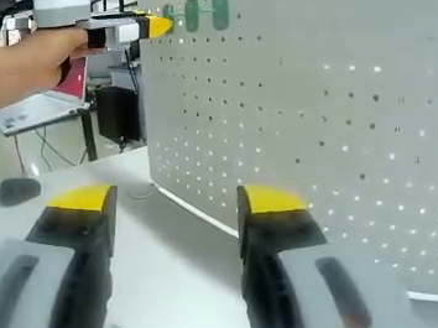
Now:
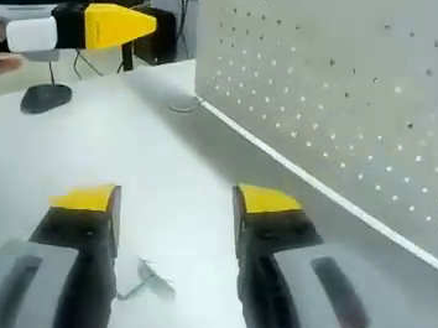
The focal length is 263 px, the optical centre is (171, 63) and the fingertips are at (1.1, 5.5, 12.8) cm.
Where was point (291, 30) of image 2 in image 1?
[236, 108]
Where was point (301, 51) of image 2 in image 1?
[249, 126]
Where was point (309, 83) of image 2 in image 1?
[261, 154]
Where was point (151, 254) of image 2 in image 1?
[122, 320]
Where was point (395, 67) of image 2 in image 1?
[339, 127]
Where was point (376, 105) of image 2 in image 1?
[327, 165]
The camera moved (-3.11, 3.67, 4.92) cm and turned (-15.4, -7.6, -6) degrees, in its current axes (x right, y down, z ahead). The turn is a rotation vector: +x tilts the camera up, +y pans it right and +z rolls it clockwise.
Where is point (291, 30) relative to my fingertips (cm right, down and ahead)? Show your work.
In image 1: (236, 108)
Lens distortion: too large to triangulate
Estimated depth ≈ 27.2 cm
Right of the camera ≈ 13.5 cm
Down from the camera ≈ -3.7 cm
Offset = (right, down, depth) − fingertips = (13.5, -3.7, 27.2) − (1.1, 5.5, 12.8) = (12.4, -9.2, 14.4) cm
Between the fingers? no
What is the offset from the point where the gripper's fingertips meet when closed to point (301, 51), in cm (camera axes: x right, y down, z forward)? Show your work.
In image 1: (249, 126)
Lens distortion: too large to triangulate
Estimated depth ≈ 26.4 cm
Right of the camera ≈ 14.3 cm
Down from the camera ≈ -1.4 cm
Offset = (right, down, depth) − fingertips = (14.3, -1.4, 26.4) − (1.1, 5.5, 12.8) = (13.2, -6.9, 13.6) cm
Between the fingers? no
